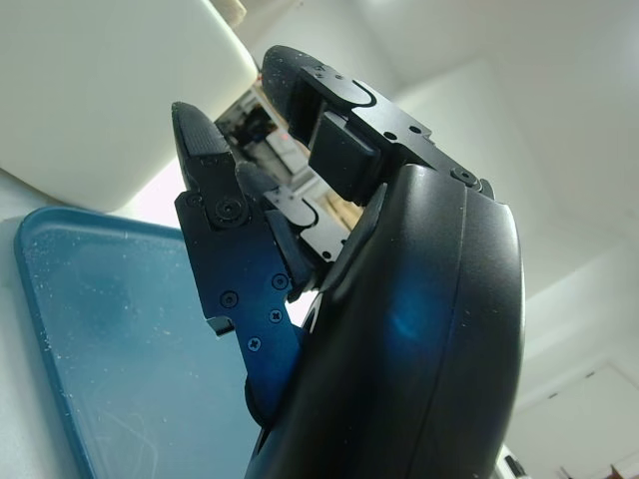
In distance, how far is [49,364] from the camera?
151 mm

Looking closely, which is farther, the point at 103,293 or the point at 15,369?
the point at 103,293

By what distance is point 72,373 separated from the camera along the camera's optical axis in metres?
0.157

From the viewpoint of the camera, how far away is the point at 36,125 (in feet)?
0.582

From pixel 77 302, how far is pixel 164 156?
0.375 feet

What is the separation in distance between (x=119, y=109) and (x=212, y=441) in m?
0.229

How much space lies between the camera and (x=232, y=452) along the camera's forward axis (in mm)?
211

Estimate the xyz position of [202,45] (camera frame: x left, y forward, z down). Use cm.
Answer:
(6.7, 18.9, -12.0)

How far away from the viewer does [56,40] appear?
16.0 centimetres

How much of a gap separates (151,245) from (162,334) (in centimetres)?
8.4

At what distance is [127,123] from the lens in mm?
199

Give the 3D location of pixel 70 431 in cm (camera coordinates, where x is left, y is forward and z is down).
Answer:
(11.6, 14.3, 9.6)

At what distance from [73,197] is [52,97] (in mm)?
69

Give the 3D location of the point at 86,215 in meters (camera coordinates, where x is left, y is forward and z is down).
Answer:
(0.161, 0.216, -0.014)

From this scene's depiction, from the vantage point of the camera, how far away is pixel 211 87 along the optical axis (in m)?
0.207

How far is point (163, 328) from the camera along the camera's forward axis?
0.224 m

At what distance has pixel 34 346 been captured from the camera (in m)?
0.151

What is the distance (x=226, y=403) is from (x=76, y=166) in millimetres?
203

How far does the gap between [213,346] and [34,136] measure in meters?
0.193

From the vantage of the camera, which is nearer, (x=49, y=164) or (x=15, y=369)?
(x=15, y=369)
